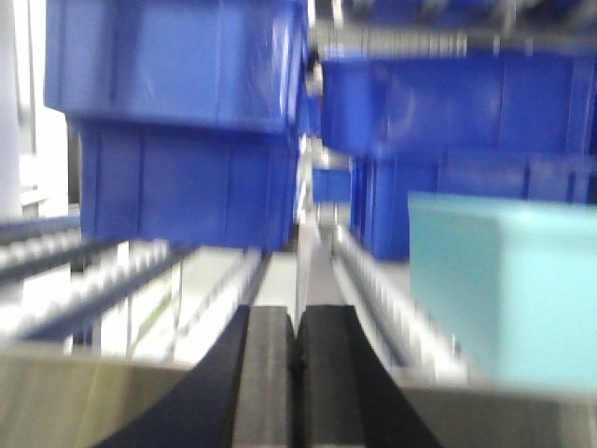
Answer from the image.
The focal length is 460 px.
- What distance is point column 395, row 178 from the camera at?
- About 69.6 centimeters
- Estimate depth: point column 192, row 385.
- About 8.0 centimeters
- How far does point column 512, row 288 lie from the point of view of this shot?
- About 28.5 centimeters
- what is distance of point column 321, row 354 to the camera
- About 9.1 centimeters
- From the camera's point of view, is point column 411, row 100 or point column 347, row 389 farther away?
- Point column 411, row 100
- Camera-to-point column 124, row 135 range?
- About 67.5 centimeters
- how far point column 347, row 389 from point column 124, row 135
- About 65.6 centimeters
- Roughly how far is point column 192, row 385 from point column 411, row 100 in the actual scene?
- About 73.2 centimeters
